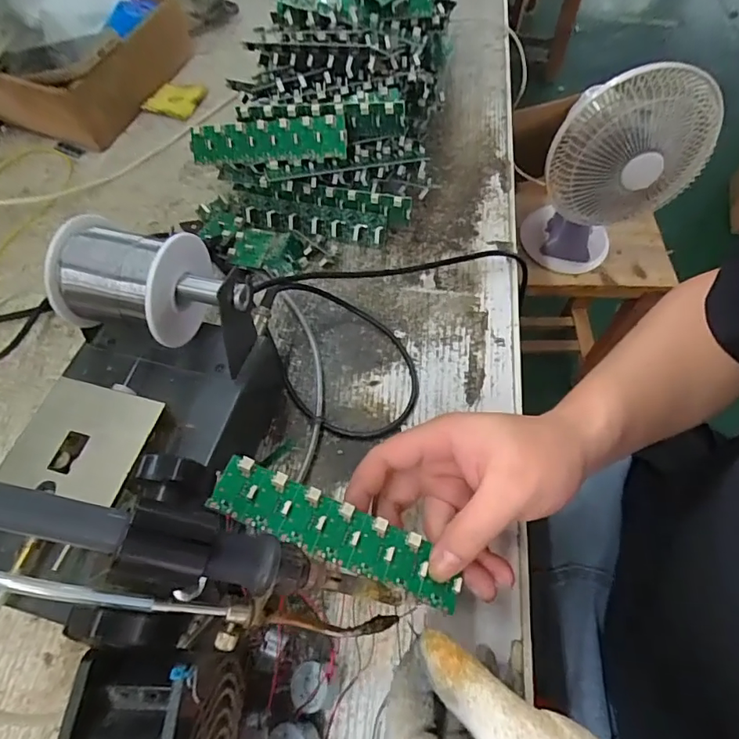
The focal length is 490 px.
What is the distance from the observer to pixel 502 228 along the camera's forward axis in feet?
1.475

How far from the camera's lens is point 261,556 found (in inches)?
7.48

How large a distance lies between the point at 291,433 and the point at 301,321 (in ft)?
0.317

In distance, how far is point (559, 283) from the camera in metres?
0.820

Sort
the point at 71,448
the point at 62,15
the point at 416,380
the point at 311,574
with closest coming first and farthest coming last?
the point at 311,574 < the point at 71,448 < the point at 416,380 < the point at 62,15

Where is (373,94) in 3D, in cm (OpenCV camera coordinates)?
(0.3, -22.8, 40.6)

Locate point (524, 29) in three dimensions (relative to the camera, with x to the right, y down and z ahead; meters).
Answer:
(0.565, -1.243, 1.787)

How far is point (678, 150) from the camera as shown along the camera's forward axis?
0.647 metres

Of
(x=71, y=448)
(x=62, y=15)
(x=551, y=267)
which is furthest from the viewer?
(x=551, y=267)

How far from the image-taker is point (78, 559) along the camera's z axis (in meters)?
0.246

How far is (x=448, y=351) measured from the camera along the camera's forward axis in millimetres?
390

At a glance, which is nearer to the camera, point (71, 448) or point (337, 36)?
point (71, 448)

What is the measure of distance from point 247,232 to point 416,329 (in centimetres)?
17.4

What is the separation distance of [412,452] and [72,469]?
177mm

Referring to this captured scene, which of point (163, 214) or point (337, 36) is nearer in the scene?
point (337, 36)

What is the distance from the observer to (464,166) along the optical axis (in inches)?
19.40

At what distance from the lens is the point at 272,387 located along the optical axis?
0.370 meters

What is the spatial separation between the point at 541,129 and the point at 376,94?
2.975 ft

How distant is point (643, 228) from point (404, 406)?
2.380ft

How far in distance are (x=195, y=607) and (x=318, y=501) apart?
8.9 cm

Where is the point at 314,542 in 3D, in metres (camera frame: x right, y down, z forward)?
(-0.029, 0.090, 0.253)

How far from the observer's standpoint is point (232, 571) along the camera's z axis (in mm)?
186

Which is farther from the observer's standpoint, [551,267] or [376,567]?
[551,267]
